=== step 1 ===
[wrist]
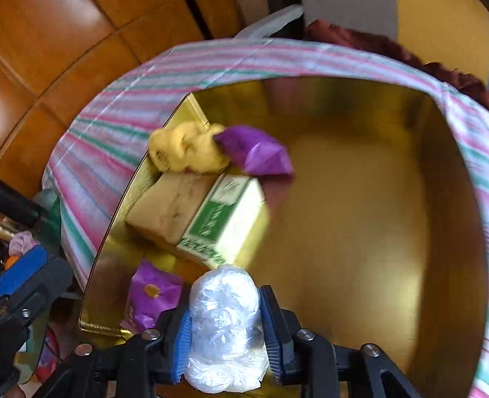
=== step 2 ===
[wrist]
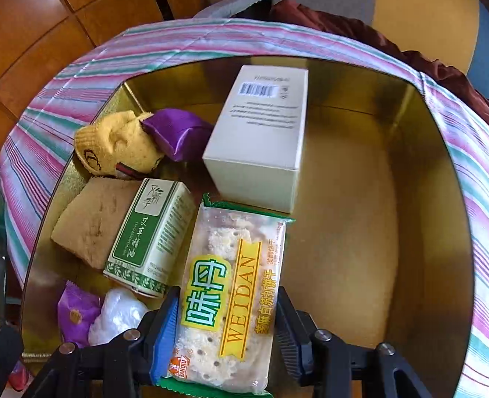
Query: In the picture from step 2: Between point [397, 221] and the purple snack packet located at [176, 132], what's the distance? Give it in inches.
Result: 6.6 inches
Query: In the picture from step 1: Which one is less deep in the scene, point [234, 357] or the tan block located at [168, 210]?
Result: point [234, 357]
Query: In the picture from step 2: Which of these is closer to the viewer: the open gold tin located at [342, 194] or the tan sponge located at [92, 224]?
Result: the tan sponge
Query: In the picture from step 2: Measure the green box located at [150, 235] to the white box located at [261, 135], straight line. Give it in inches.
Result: 3.2 inches
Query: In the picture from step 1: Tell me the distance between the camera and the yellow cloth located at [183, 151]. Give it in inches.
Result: 7.8 inches
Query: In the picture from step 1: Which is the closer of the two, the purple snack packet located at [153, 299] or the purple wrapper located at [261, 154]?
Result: the purple snack packet
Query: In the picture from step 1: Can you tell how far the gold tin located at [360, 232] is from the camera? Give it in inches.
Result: 6.2 inches
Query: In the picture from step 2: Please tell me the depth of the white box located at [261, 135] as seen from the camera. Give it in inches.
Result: 4.7 inches
